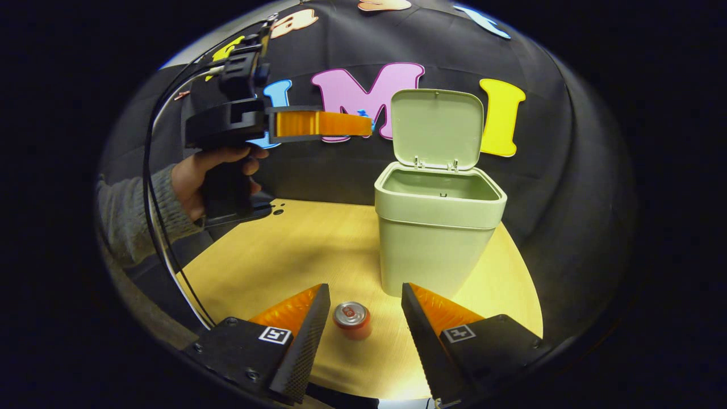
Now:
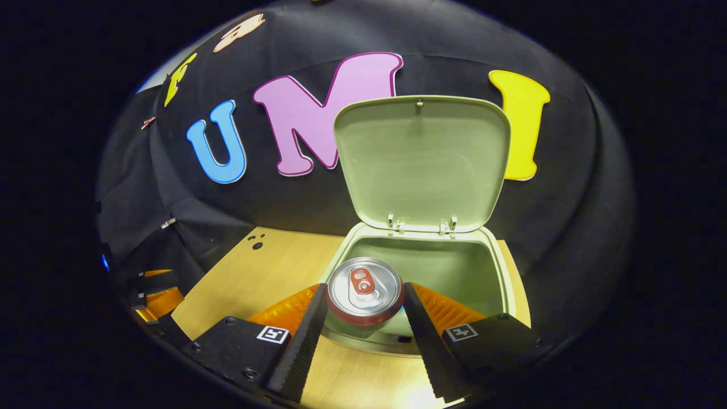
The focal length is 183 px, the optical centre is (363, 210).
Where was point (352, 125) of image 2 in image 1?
[401, 101]
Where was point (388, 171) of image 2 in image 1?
[418, 127]
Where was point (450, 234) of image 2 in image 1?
[455, 170]
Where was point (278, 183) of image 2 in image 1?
[315, 150]
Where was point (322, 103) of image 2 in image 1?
[367, 92]
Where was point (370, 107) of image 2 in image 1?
[407, 93]
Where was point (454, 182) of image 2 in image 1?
[454, 135]
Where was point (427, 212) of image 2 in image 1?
[439, 155]
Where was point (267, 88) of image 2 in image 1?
[324, 75]
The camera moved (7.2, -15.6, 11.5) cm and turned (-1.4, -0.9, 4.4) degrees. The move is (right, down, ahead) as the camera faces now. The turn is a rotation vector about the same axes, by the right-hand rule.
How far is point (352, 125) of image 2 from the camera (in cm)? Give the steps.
In image 1: (401, 101)
Lens distortion: too large to triangulate
Depth by eye ≈ 17.3 cm
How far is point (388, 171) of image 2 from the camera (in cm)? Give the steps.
In image 1: (418, 127)
Lens distortion: too large to triangulate
Depth by eye ≈ 20.3 cm
